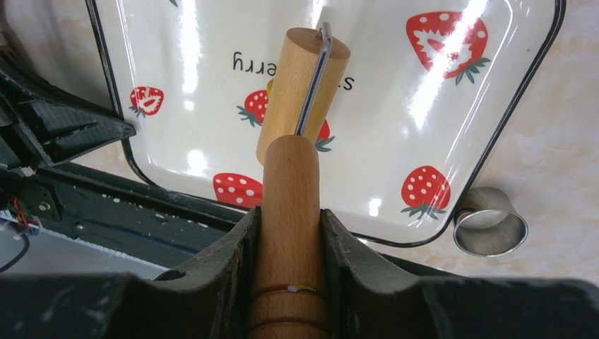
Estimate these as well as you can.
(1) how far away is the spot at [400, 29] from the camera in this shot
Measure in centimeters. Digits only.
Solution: 23
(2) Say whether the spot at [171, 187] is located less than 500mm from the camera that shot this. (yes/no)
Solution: yes
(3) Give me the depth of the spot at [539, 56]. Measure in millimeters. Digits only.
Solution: 220
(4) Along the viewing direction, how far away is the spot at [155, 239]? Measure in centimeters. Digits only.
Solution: 44
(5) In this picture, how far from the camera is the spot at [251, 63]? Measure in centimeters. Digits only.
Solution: 27
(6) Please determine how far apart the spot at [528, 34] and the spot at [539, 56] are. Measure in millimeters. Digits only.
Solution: 19
